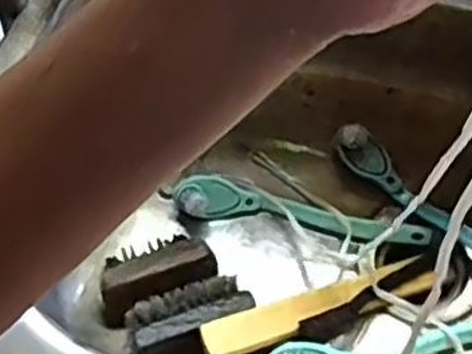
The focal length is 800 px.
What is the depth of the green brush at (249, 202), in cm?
70.9
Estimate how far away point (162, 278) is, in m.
0.65
